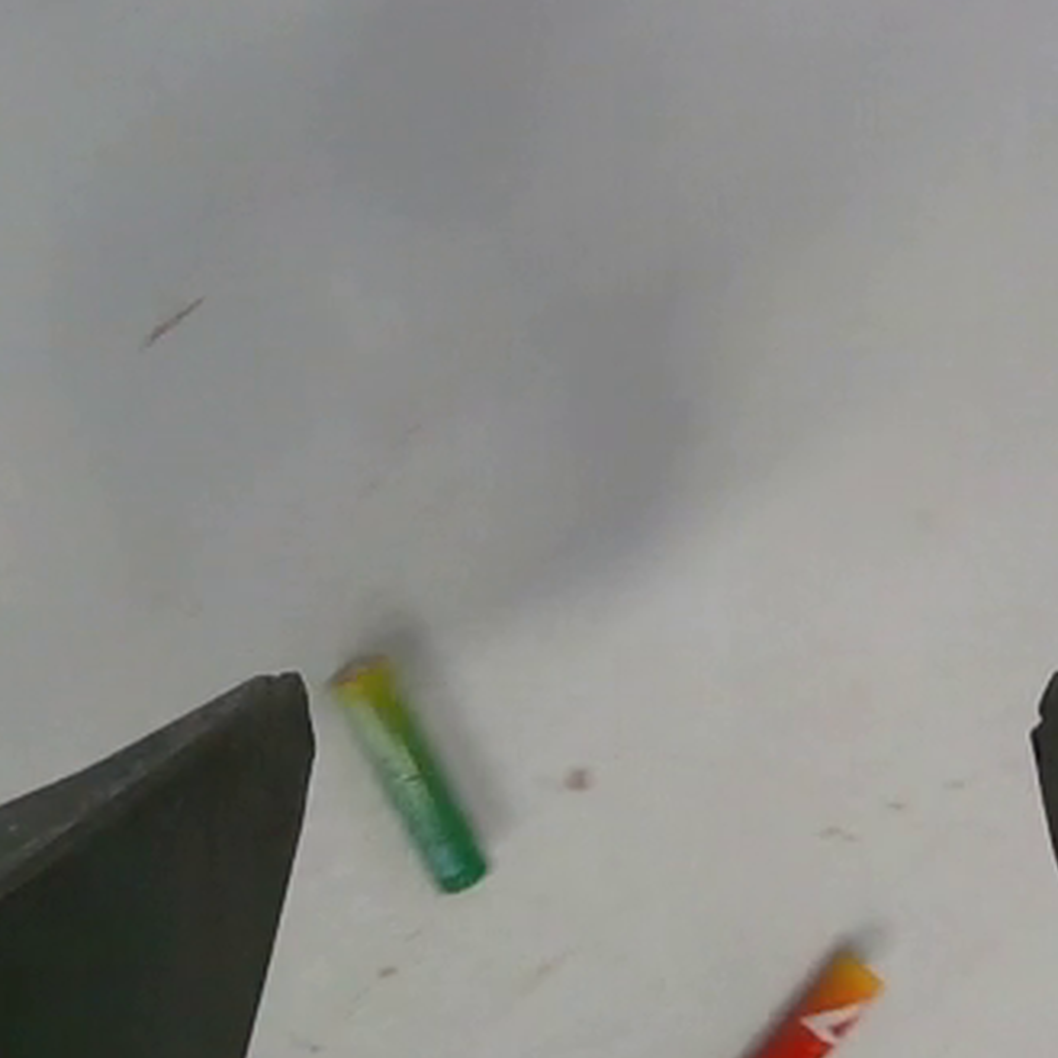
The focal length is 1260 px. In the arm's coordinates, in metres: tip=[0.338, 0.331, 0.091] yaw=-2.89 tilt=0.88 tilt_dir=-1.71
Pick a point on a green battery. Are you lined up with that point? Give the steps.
Green battery: at (368, 696)
Going straight down, the gripper lands at: (489, 620)
Gap right in the image ≈ -0.021 m
Gap up in the image ≈ -0.011 m
Image right, in the arm's axes = (cos(yaw), sin(yaw)) = (cos(-2.89), sin(-2.89)) = (-0.969, -0.249)
Image up, in the arm's axes = (-sin(yaw), cos(yaw)) = (0.249, -0.969)
Move = gap right · image right + gap up · image up = -0.021 · (-0.969, -0.249) + (-0.011) · (0.249, -0.969) = (0.018, 0.016) m
Target = tip + move = (0.338, 0.331) + (0.018, 0.016) = (0.356, 0.347) m
Length of the move = √(0.018² + 0.016²) = 0.024 m
Lined up (within 0.02 m)? 0.024 ≥ 0.02, so no
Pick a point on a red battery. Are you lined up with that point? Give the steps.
Red battery: at (828, 1011)
Going straight down, the gripper lands at: (489, 620)
Gap right in the image ≈ 0.066 m
Gap up in the image ≈ -0.082 m
Image right, in the arm's axes = (cos(yaw), sin(yaw)) = (cos(-2.89), sin(-2.89)) = (-0.969, -0.249)
Image up, in the arm's axes = (-sin(yaw), cos(yaw)) = (0.249, -0.969)
Move = gap right · image right + gap up · image up = 0.066 · (-0.969, -0.249) + (-0.082) · (0.249, -0.969) = (-0.084, 0.063) m
Target = tip + move = (0.338, 0.331) + (-0.084, 0.063) = (0.254, 0.394) m
Length of the move = √((-0.084)² + 0.063²) = 0.105 m
Lined up (within 0.02 m)? 0.105 ≥ 0.02, so no
